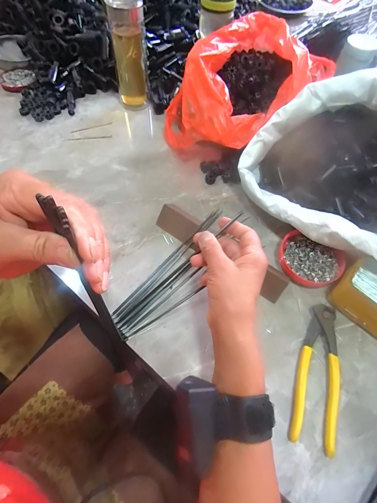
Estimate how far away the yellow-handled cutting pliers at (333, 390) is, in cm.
33.2
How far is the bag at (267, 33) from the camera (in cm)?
50.8
